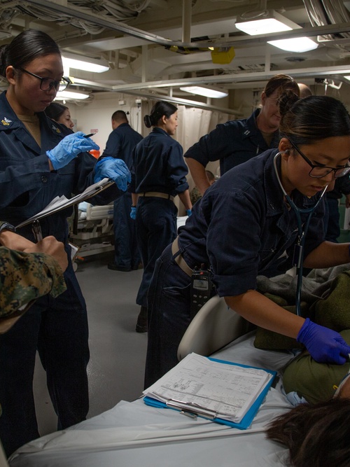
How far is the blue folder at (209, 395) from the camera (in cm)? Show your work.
Endpoints: (148, 387), (256, 415)
True span ≈ 31.7 cm
Span in the image = √((256 − 148)² + (415 − 387)²) = 112 px
Focal length ≈ 450 px
Depth = focal length × true span ÷ span in the image = 450 × 31.7 ÷ 112 = 127.4 cm
